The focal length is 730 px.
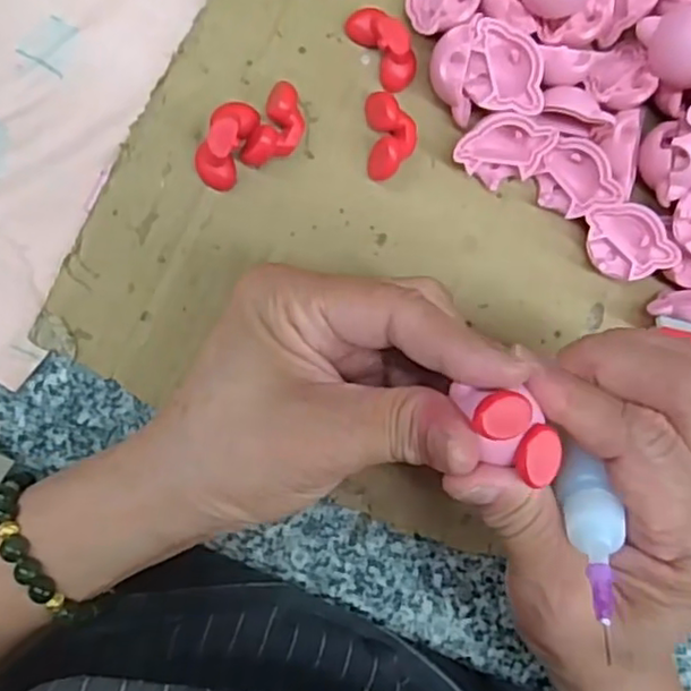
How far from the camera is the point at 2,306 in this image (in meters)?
0.26

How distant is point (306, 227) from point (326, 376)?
77 mm

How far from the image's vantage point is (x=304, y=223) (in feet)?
0.90

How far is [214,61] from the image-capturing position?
0.27 meters

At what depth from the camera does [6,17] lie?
0.851 feet

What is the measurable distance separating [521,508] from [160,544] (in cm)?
11.0

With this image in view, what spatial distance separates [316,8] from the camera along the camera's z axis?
0.27 metres

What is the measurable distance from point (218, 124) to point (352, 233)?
0.207ft

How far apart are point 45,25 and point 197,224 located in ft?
0.29

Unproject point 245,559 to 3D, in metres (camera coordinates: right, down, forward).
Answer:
(-0.038, 0.082, 0.279)

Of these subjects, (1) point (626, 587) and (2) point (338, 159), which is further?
(2) point (338, 159)

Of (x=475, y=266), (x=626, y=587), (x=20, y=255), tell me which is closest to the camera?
(x=626, y=587)

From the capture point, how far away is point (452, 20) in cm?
26.0

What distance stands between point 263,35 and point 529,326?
0.15m

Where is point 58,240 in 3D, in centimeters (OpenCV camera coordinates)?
(-10.3, -3.8, 26.2)

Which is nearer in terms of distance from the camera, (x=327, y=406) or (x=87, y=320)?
(x=327, y=406)

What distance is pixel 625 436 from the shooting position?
0.20m

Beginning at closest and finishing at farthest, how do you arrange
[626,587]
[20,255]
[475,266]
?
1. [626,587]
2. [20,255]
3. [475,266]

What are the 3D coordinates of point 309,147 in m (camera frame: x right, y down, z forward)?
(-0.013, -0.074, 0.273)

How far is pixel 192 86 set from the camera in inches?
10.39

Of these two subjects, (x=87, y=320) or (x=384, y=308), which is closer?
(x=384, y=308)

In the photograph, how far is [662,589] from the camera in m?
0.20

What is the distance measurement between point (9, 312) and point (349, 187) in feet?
0.43
